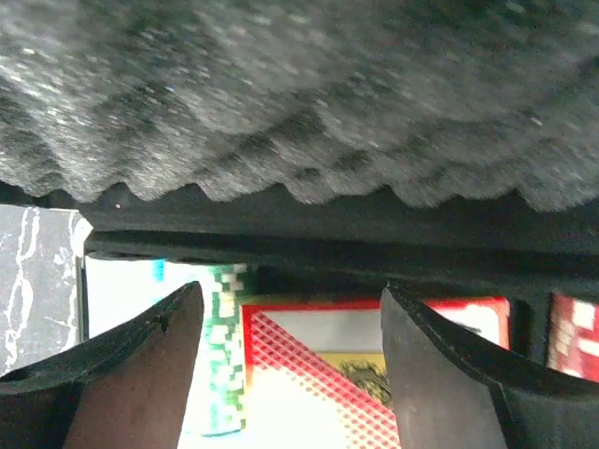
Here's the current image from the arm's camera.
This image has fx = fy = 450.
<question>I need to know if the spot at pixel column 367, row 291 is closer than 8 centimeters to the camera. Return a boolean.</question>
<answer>False</answer>
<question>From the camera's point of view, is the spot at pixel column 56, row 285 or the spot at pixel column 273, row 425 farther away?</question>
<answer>spot at pixel column 56, row 285</answer>
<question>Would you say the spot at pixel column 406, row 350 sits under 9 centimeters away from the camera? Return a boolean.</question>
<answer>False</answer>
